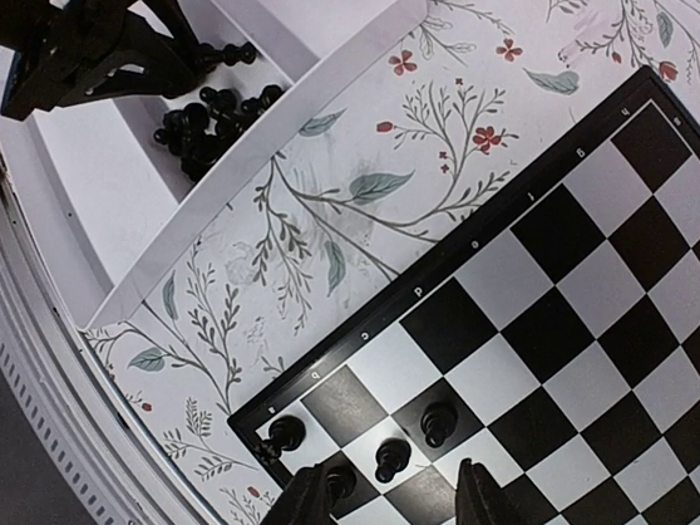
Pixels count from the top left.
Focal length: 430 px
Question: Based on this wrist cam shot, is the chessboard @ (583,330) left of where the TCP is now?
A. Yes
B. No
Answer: B. No

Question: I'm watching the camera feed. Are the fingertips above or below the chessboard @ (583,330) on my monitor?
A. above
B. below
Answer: B. below

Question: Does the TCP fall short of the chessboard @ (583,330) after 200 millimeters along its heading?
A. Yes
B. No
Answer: B. No

